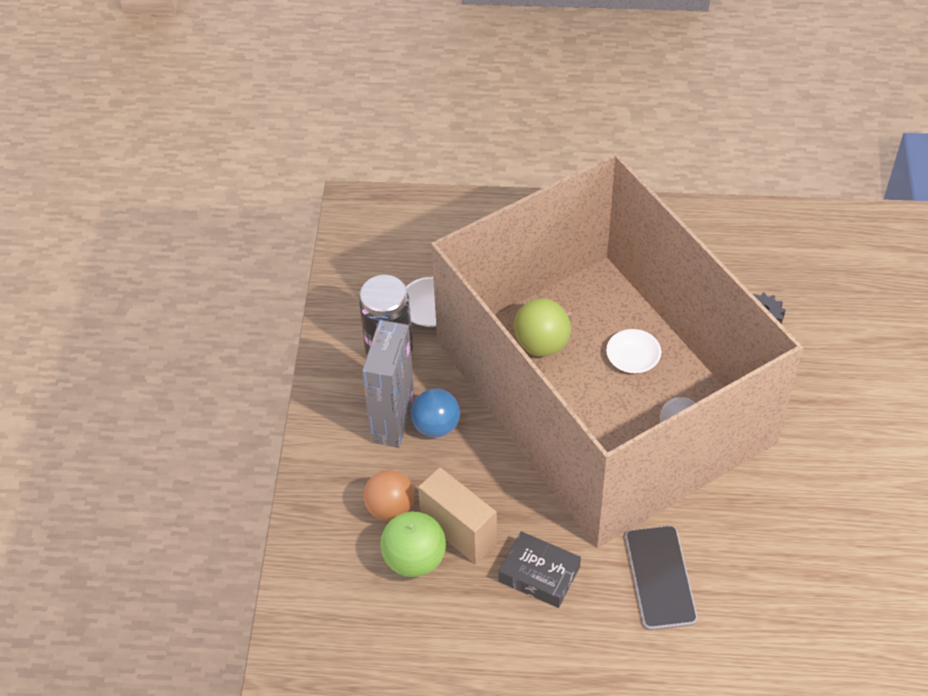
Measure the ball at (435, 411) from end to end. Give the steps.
Physical size: about 6.5 cm
Endpoints: (435, 389), (435, 437)
Size in pixels = 437 - 389 = 48 px
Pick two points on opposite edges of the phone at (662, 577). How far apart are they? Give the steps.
Physical size: about 6.8 cm
Endpoints: (635, 583), (686, 572)
Size in pixels = sqrt((686 - 635)^2 + (583 - 572)^2) = 52 px
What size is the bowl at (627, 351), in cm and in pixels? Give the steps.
Physical size: about 7.4 cm
Endpoints: (607, 351), (660, 351)
Size in pixels = 660 - 607 = 53 px
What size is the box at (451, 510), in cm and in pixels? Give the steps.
Physical size: about 12.6 cm
Endpoints: (421, 485), (494, 545)
Size in pixels = sqrt((494 - 421)^2 + (545 - 485)^2) = 94 px
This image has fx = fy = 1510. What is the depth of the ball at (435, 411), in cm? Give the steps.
Distance = focal length * physical size / size in pixels = 1510 * 6.5 / 48 = 204.5 cm
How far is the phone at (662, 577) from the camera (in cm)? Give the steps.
Distance = focal length * physical size / size in pixels = 1510 * 6.8 / 52 = 197.5 cm
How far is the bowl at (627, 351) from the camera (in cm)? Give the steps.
Distance = focal length * physical size / size in pixels = 1510 * 7.4 / 53 = 210.8 cm
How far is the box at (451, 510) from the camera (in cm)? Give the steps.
Distance = focal length * physical size / size in pixels = 1510 * 12.6 / 94 = 202.4 cm
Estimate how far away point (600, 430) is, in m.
2.079
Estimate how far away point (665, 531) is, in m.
1.976
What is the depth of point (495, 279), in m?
2.138
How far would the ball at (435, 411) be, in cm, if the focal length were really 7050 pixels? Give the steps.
Distance = focal length * physical size / size in pixels = 7050 * 6.5 / 48 = 954.7 cm
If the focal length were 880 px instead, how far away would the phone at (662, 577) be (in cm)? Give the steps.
Distance = focal length * physical size / size in pixels = 880 * 6.8 / 52 = 115.1 cm
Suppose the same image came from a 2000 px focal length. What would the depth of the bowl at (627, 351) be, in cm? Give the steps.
Distance = focal length * physical size / size in pixels = 2000 * 7.4 / 53 = 279.2 cm
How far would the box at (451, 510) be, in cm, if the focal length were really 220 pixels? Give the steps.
Distance = focal length * physical size / size in pixels = 220 * 12.6 / 94 = 29.5 cm
